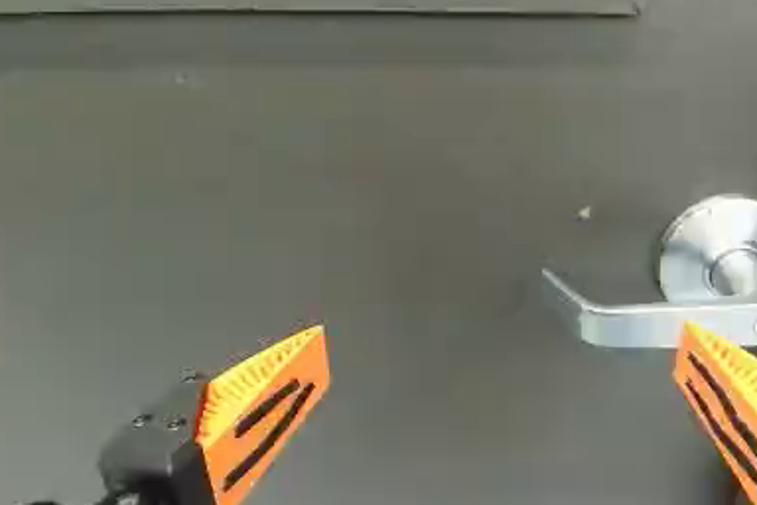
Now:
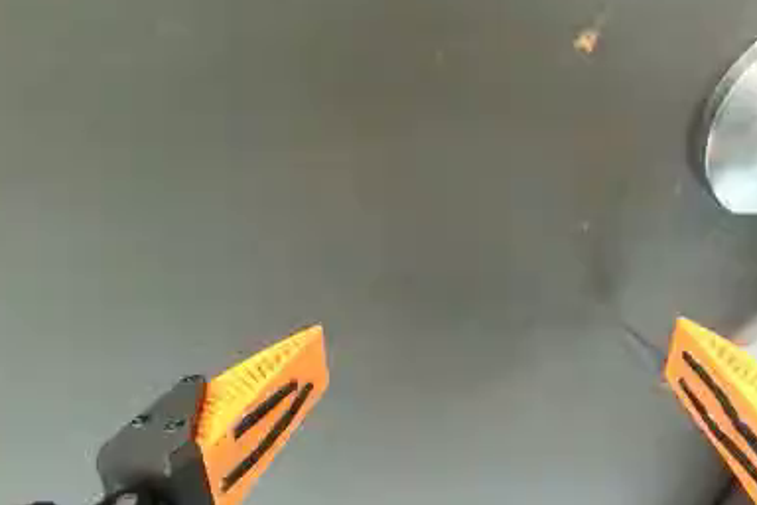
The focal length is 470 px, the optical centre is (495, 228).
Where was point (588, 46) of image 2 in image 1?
[586, 215]
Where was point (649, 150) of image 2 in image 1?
[629, 268]
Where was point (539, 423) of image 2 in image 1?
[559, 466]
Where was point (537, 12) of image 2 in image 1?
[562, 195]
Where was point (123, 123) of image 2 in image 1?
[328, 245]
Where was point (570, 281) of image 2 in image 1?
[582, 351]
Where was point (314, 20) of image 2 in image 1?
[444, 197]
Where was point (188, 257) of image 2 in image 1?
[341, 325]
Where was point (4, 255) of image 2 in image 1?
[228, 320]
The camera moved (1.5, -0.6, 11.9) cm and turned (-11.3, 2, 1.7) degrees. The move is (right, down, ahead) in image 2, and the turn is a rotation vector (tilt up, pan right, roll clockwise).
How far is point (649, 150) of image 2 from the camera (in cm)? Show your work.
Match in image 1: (629, 268)
Lens distortion: small
With the camera's turn undone = (629, 268) rotated by (11.3, -2, -1.7) degrees = (612, 171)
Disparity in x = 612 − 649 = -37 px
Pixels from centre = 612 − 495 = 117 px
Depth = (focal length × move right − pixels from centre × move ahead) / disparity = (470 × 1.5 − 117 × 11.9) / (-37) = (705 − 1392.3) / (-37) = -687.3 / (-37) = 18.6 cm
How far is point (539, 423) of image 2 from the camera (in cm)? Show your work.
Match in image 1: (559, 466)
Lens distortion: small
With the camera's turn undone = (559, 466) rotated by (11.3, -2, -1.7) degrees = (543, 357)
Disparity in y = 357 − 423 = -66 px
Pixels from centre = 357 − 228 = 129 px
Depth = (focal length × move down − pixels from centre × move ahead) / disparity = (470 × (-0.6) − 129 × 11.9) / (-66) = (-282 − 1535.1) / (-66) = -1817.1 / (-66) = 27.5 cm
